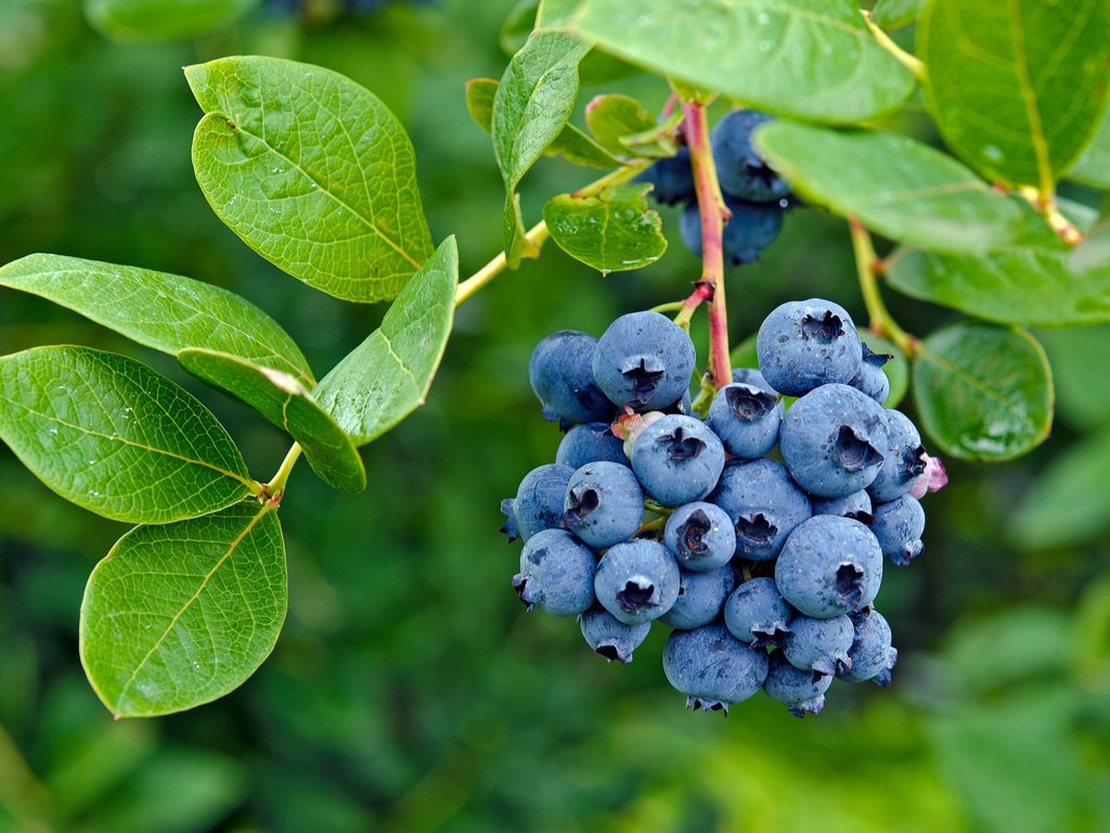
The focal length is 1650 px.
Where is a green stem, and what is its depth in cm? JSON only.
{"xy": [542, 231], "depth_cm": 26.0}
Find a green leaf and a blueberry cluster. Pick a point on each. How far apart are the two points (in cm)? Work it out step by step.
Green leaf: pixel (890, 186), depth ≈ 20.2 cm
Blueberry cluster: pixel (725, 505), depth ≈ 23.4 cm
Difference in the image plane ≈ 4.4 cm
Depth difference = 23.4 - 20.2 = 3.2 cm
Straight-line distance = √(difference in the image plane² + depth difference²) = √(4.4² + 3.2²) = 5.4 cm
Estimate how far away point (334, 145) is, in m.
0.257
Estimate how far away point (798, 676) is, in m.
0.238
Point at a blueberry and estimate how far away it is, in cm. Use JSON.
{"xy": [834, 440], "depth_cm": 22.8}
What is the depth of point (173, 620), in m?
0.239
